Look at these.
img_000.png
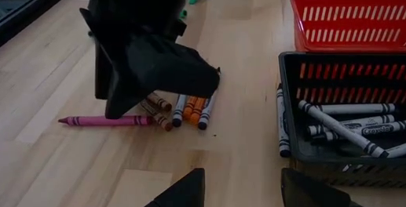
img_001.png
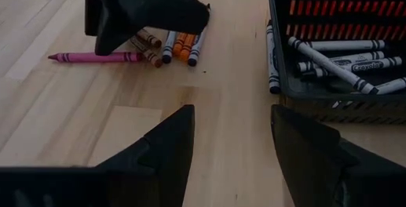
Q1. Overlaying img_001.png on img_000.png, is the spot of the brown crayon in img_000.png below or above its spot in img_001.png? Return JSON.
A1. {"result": "below"}

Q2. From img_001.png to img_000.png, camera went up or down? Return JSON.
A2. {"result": "up"}

